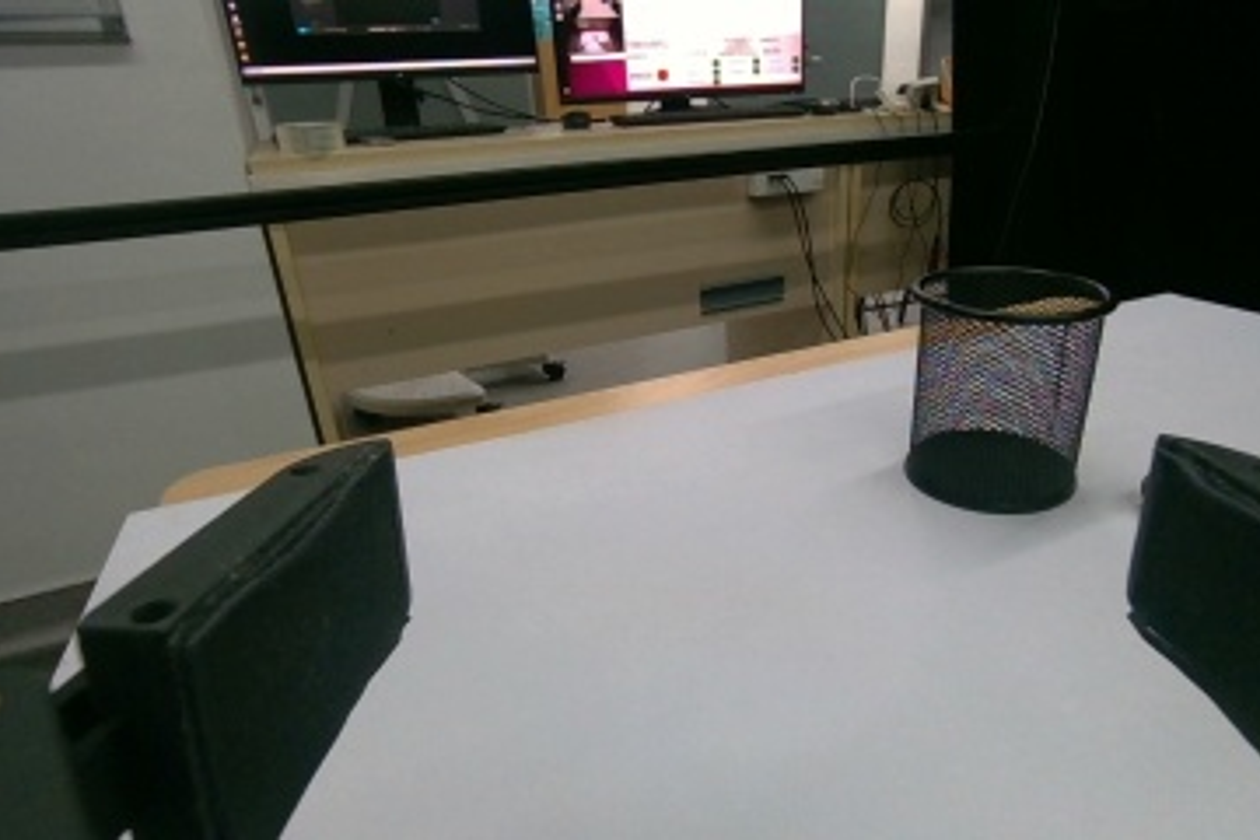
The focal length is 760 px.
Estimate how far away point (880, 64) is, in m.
5.060
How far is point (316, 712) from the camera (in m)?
0.070
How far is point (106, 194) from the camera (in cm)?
115.5
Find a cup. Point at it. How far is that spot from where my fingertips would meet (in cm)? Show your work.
Where the fingertips would meet: at (749, 470), depth: about 11.4 cm
Cup: at (1006, 386), depth: about 33.4 cm
Forward = object depth - fingertip depth = 33.4 - 11.4 = 22.0 cm
Right of the fingertips: about 13.2 cm
Down from the fingertips: about -2.2 cm
Straight-line distance = sqrt(forward^2 + right^2 + down^2) = sqrt(22.0^2 + 13.2^2 + (-2.2)^2) = 25.8 cm
